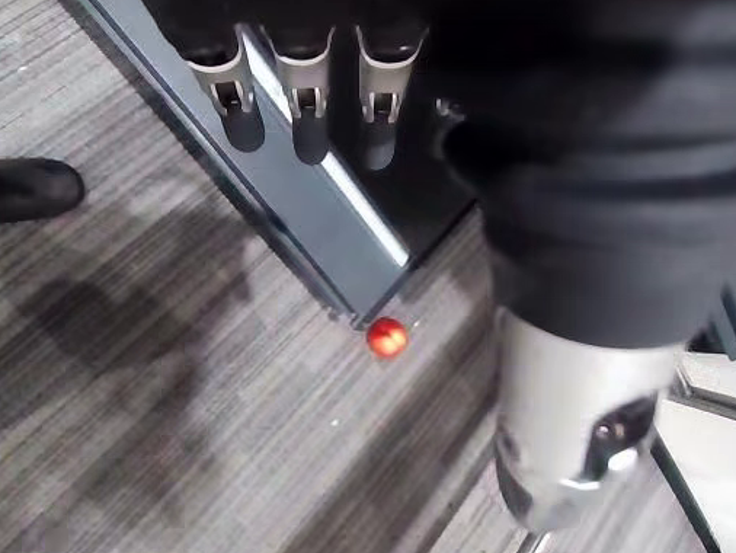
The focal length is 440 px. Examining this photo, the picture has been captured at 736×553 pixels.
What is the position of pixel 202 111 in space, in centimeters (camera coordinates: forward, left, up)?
(44.3, 16.8, 16.9)

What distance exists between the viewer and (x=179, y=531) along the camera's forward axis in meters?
0.61

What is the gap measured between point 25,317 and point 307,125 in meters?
0.54

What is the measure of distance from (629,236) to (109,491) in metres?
0.68

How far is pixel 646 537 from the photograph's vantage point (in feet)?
3.51

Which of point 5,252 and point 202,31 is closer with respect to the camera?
point 202,31

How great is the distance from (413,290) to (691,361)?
1.436 feet

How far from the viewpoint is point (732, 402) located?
0.65m

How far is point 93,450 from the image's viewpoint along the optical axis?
0.56 metres

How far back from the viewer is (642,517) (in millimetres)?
1049

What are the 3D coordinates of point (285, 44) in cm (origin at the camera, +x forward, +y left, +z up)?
(10.6, 2.0, 5.7)

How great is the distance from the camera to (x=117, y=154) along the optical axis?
542 mm

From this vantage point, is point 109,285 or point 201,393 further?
point 201,393

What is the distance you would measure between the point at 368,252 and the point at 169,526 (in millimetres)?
455

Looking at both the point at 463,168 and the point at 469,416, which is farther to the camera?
the point at 469,416

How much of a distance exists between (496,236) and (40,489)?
674mm

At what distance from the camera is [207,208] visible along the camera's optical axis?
59.0 cm

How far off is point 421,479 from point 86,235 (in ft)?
2.05

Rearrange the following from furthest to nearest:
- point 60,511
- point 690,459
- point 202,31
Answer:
point 690,459 > point 60,511 > point 202,31

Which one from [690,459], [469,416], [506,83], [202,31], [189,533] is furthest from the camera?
[690,459]

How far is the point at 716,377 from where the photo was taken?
2.224 ft

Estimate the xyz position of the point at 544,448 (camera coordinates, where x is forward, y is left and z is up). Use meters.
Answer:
(0.106, -0.041, -0.040)

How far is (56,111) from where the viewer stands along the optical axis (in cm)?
51.3
